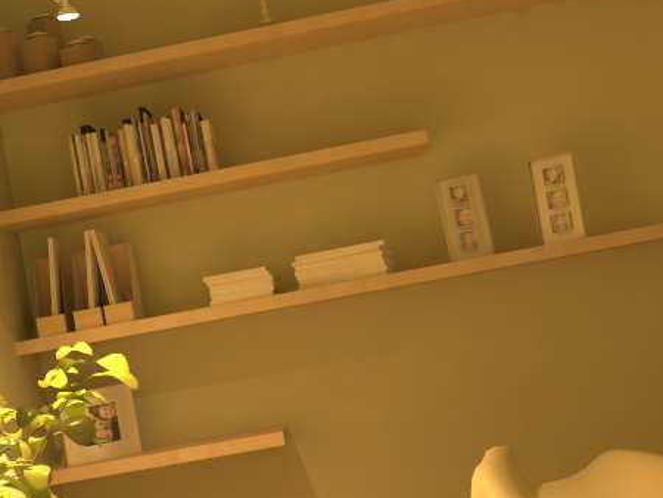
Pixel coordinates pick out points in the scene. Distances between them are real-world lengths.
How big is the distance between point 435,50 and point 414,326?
0.88m

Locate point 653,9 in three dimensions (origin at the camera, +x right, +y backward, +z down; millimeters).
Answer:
(1002, -4233, -751)

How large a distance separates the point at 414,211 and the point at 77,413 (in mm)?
2317

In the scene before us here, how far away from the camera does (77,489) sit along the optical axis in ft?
13.6

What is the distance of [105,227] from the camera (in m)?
4.20

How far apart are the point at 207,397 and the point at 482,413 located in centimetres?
87

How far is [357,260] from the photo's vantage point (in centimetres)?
393

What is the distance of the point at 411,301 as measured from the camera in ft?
13.7

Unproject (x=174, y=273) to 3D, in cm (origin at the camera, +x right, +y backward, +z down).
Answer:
(-51, -419, 8)

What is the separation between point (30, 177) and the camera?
4.21m

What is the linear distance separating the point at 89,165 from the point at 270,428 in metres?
1.00

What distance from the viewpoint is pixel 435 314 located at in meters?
4.18

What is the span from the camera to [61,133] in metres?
4.22

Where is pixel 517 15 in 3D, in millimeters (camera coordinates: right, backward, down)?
(586, -4236, -742)

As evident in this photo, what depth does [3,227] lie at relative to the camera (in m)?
3.97

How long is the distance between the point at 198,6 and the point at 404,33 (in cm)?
67

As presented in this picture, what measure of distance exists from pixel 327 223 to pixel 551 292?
73 centimetres

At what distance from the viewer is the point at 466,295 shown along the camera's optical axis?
4.18 m
